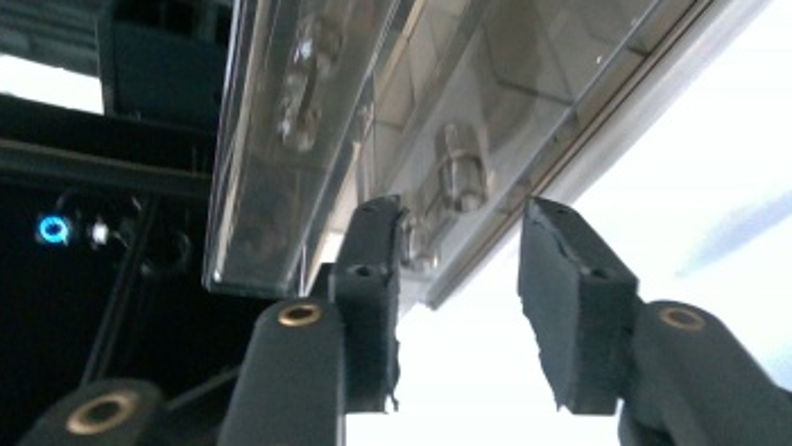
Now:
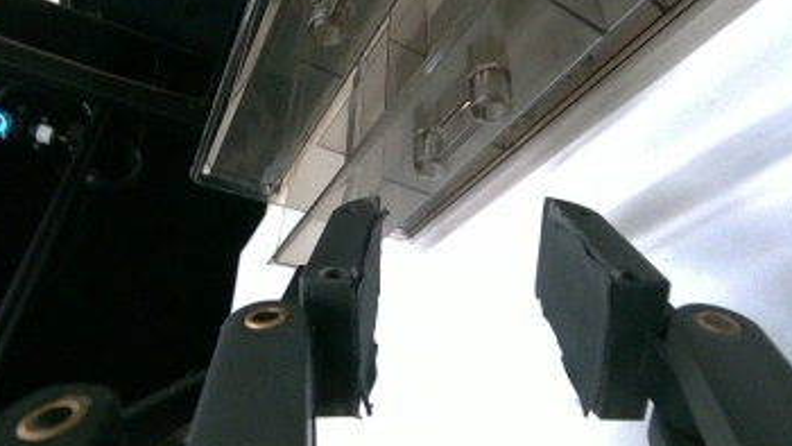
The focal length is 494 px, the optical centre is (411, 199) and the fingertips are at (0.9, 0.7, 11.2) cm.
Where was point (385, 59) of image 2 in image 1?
[373, 142]
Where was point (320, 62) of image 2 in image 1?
[302, 162]
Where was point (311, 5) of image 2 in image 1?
[279, 111]
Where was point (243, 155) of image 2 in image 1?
[251, 254]
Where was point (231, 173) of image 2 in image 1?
[242, 274]
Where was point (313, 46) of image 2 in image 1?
[291, 148]
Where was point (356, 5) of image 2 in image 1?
[325, 102]
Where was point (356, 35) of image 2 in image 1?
[334, 127]
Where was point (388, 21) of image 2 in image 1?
[370, 104]
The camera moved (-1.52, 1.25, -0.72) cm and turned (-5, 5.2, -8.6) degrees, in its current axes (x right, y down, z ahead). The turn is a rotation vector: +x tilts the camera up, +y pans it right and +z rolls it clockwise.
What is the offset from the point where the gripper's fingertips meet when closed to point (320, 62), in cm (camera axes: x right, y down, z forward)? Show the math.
Same point in image 1: (302, 162)
Lens distortion: small
Corrected for the turn = (302, 162) rotated by (5, -5.2, 8.6) degrees = (263, 97)
Disparity in x = 263 - 320 = -57 px
Pixels from centre = 263 - 411 = -148 px
Depth = (focal length * move right - pixels from centre * move ahead) / disparity = (494 * (-1.52) - (-148) * (-0.72)) / (-57) = (-750.88 - 106.56) / (-57) = -857.44 / (-57) = 15.0 cm
Right of the camera = (x - centre x) * depth / focal length = (320 - 411) * 15.0 / 494 = -2.8 cm
Down from the camera = (y - centre y) * depth / focal length = (62 - 199) * 15.0 / 494 = -4.2 cm
From the fingertips = (right, down, depth) - fingertips = (-2.8, -4.2, 15.0) - (0.9, 0.7, 11.2) = (-3.7, -4.9, 3.8) cm
Between the fingers? no
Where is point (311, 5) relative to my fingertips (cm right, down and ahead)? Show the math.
Same point in image 1: (279, 111)
Lens distortion: small
Corrected for the turn = (279, 111) rotated by (5, -5.2, 8.6) degrees = (245, 39)
Disparity in x = 245 - 311 = -66 px
Pixels from centre = 245 - 411 = -166 px
Depth = (focal length * move right - pixels from centre * move ahead) / disparity = (494 * (-1.52) - (-166) * (-0.72)) / (-66) = (-750.88 - 119.52) / (-66) = -870.4 / (-66) = 13.2 cm
Right of the camera = (x - centre x) * depth / focal length = (311 - 411) * 13.2 / 494 = -2.7 cm
Down from the camera = (y - centre y) * depth / focal length = (5 - 199) * 13.2 / 494 = -5.2 cm
From the fingertips = (right, down, depth) - fingertips = (-2.7, -5.2, 13.2) - (0.9, 0.7, 11.2) = (-3.6, -5.9, 2.0) cm
Between the fingers? no
